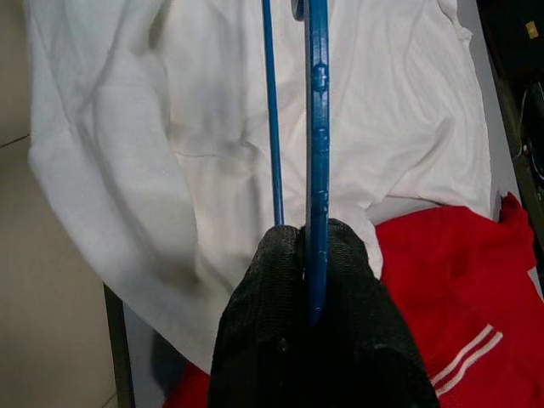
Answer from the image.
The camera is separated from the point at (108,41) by 129mm.
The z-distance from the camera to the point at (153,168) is 129mm.
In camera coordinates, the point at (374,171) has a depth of 249mm.
